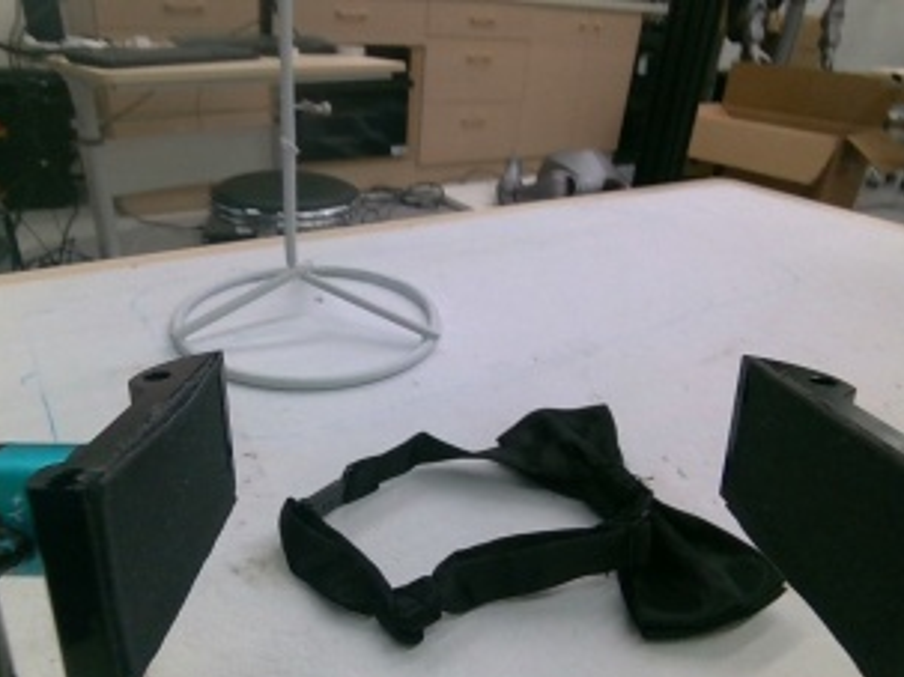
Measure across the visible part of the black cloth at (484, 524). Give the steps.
Physical size ~ 13.1 cm
Opposite edges: (281, 529), (702, 520)
Size in the image = sqrt((702 - 281)**2 + (529 - 520)**2) = 421 px
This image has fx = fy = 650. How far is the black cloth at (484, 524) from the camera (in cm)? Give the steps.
Depth = focal length * physical size / size in the image = 650 * 13.1 / 421 = 20.2 cm
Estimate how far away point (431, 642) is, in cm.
17.6
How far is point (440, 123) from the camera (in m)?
3.136
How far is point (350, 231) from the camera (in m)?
0.474
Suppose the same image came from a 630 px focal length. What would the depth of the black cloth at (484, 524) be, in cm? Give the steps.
Depth = focal length * physical size / size in the image = 630 * 13.1 / 421 = 19.6 cm
